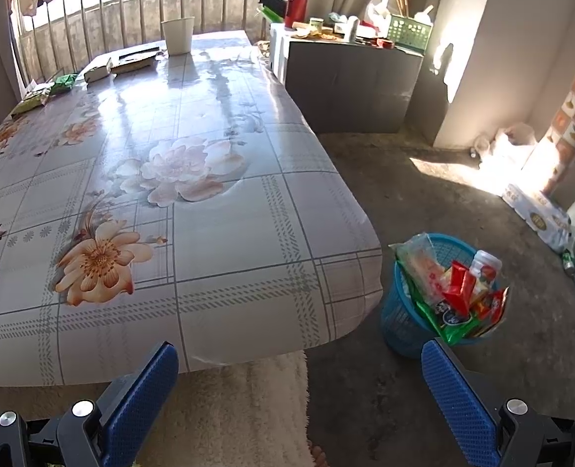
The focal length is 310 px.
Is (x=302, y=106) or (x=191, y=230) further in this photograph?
(x=302, y=106)

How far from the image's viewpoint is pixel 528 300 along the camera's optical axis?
781 millimetres

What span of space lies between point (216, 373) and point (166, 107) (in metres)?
0.367

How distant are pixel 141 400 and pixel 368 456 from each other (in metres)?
0.638

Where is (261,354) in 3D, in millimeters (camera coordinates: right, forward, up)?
(-17, 187, -78)

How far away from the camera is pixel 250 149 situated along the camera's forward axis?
1.069 feet

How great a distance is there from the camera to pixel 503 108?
1121mm

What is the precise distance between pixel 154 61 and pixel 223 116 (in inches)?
13.33

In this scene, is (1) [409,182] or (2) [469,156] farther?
(2) [469,156]

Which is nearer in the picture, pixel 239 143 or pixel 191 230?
pixel 191 230

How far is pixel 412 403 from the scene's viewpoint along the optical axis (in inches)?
22.96

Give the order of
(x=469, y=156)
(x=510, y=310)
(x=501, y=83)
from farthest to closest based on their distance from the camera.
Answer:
1. (x=469, y=156)
2. (x=501, y=83)
3. (x=510, y=310)

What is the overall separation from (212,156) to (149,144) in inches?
3.54

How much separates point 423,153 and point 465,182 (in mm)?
226

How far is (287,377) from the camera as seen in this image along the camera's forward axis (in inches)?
7.82

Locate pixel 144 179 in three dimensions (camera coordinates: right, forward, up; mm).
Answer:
(-147, 290, 58)

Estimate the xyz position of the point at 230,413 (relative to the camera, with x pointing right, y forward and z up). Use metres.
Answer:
(-0.038, 0.168, -0.113)

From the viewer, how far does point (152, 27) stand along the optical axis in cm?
170.5

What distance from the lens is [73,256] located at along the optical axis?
0.223 meters

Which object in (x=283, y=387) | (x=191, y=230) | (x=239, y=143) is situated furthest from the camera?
(x=239, y=143)

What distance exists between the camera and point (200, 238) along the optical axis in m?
0.244

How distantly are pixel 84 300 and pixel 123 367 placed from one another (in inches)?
2.72

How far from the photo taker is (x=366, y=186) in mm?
1031
